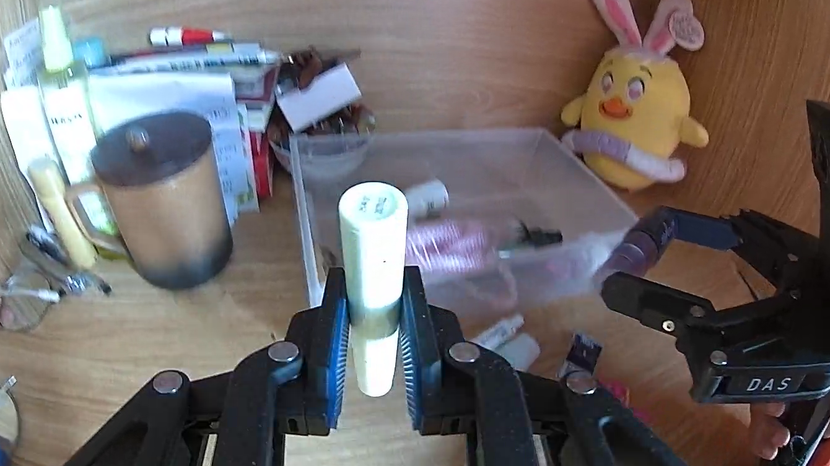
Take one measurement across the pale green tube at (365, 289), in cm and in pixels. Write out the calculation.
True size ≈ 1.5 cm
Edge pixels: (346, 289), (402, 289)
Size in the image = 402 - 346 = 56 px
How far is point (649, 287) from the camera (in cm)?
12.6
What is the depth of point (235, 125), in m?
0.288
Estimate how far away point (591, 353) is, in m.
0.228
